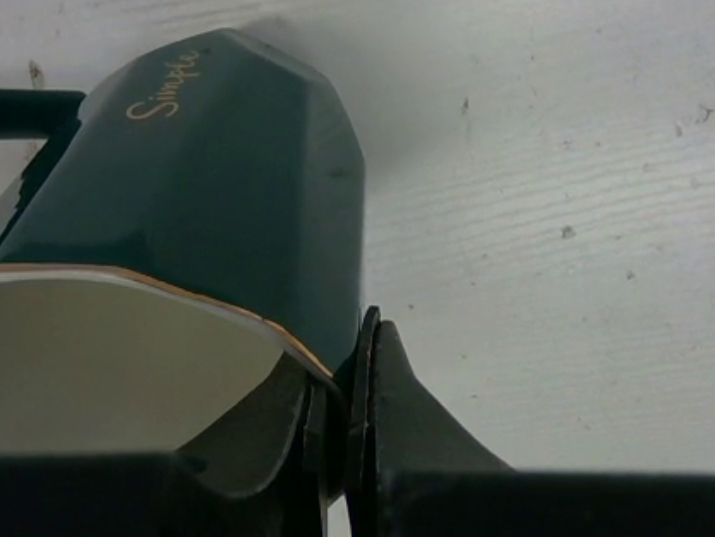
In this photo, of the point at (698, 210) and the point at (683, 434), the one closer to the camera is the point at (698, 210).
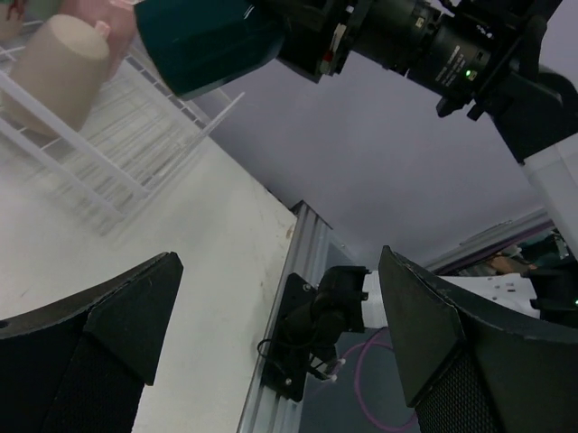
In this photo, of the point at (315, 312) and the point at (247, 30), the one closer to the camera is the point at (247, 30).
